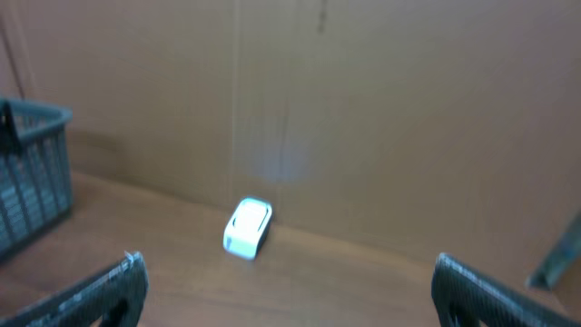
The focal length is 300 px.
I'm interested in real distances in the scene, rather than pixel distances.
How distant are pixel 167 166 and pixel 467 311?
0.908 meters

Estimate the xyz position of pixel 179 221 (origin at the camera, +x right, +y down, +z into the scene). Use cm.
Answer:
(-30.2, 16.4, 81.8)

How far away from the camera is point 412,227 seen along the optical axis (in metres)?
0.749

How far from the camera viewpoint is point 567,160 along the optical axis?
23.27 inches

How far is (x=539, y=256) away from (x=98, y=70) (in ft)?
4.026

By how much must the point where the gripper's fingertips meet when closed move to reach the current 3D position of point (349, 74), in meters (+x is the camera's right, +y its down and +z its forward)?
(0.134, -0.225, 0.542)

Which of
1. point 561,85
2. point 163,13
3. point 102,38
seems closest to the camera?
point 561,85

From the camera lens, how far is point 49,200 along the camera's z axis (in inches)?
27.23

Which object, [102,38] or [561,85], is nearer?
[561,85]

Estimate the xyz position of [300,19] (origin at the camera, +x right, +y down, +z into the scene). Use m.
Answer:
(0.027, -0.299, 0.616)

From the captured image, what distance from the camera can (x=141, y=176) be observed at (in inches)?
36.72

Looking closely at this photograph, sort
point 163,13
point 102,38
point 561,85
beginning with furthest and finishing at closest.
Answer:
point 102,38 > point 163,13 > point 561,85

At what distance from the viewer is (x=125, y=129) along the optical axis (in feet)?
2.858

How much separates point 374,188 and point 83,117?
88.7 cm

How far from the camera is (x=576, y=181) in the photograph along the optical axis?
602mm

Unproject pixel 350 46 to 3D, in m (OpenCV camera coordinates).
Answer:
(0.131, -0.241, 0.613)

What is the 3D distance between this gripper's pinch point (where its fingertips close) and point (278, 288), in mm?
616

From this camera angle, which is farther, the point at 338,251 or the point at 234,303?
the point at 338,251

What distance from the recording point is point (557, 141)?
58.2 centimetres

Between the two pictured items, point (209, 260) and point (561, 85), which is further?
point (209, 260)

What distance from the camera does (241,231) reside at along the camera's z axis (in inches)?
28.26

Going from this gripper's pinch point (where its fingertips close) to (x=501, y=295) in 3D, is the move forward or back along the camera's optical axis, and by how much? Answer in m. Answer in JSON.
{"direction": "back", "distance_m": 0.029}

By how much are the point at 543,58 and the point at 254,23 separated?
563mm

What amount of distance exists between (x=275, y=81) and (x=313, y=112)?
115 mm

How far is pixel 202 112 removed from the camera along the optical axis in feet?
2.545

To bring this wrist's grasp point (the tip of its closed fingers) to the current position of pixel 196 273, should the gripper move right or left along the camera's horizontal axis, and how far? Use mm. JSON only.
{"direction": "left", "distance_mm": 209}

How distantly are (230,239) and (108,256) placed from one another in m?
0.285
